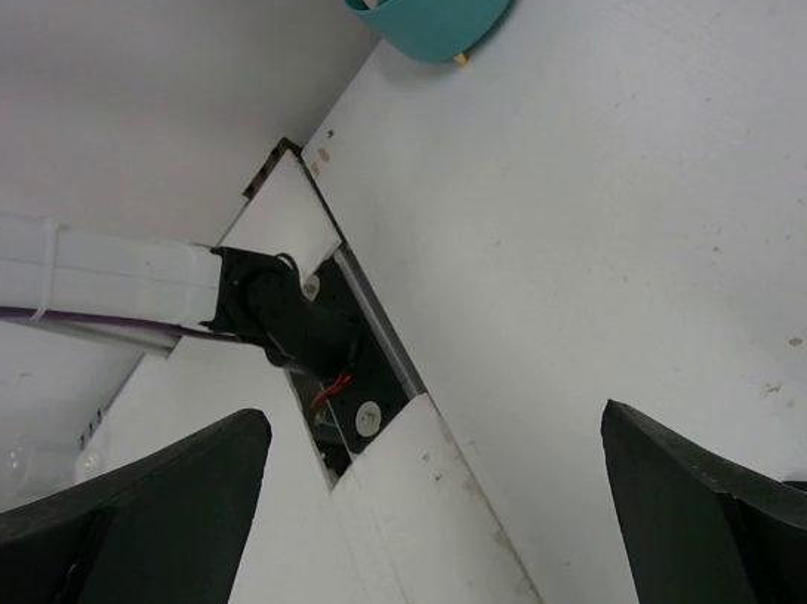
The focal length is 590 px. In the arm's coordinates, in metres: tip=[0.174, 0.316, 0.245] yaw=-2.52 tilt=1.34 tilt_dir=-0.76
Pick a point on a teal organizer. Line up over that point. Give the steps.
Teal organizer: pixel (433, 21)
Where the gripper would land: (711, 504)
Error right in the picture ~ -0.125 m
Error up in the picture ~ 0.386 m
Picture right, in the arm's axes = (cos(yaw), sin(yaw)) = (cos(-2.52), sin(-2.52)) = (-0.813, -0.582)
Picture up, in the arm's axes = (-sin(yaw), cos(yaw)) = (0.582, -0.813)
Move = error right * picture right + error up * picture up = -0.125 * (-0.813, -0.582) + 0.386 * (0.582, -0.813) = (0.326, -0.241) m
Goal = tip + move = (0.174, 0.316) + (0.326, -0.241) = (0.500, 0.075) m
Length of the move = sqrt(0.326**2 + (-0.241)**2) = 0.405 m
Lined up before the move (within 0.02 m)? 0.405 >= 0.02, so no
